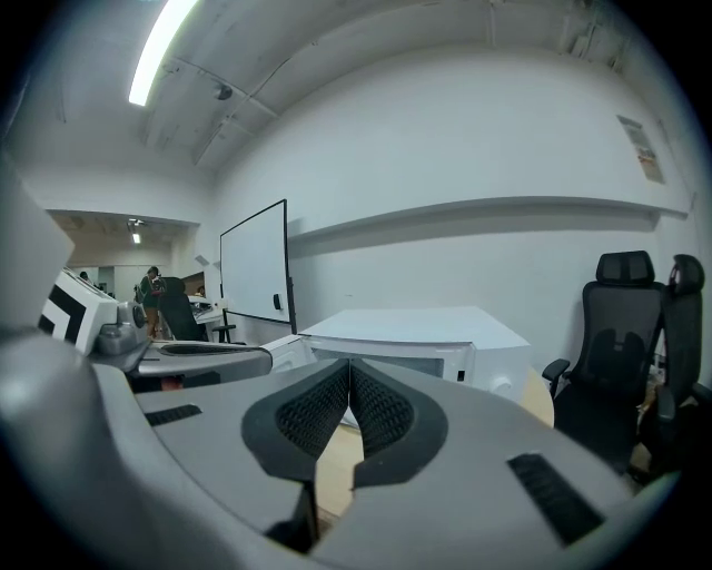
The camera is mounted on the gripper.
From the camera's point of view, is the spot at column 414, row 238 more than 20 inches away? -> Yes.
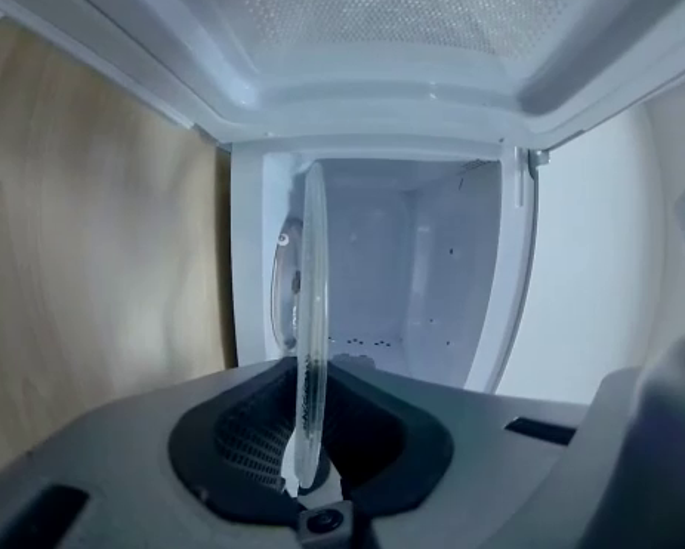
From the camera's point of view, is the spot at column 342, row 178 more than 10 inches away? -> Yes.
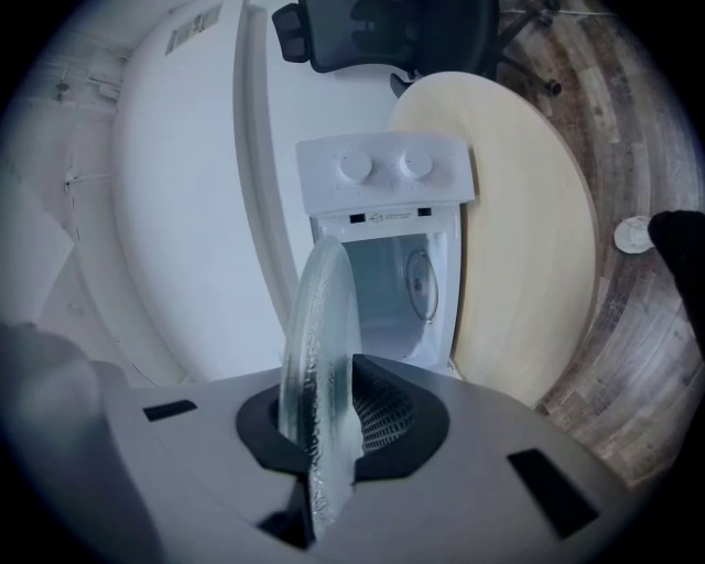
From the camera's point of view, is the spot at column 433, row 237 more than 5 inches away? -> Yes.
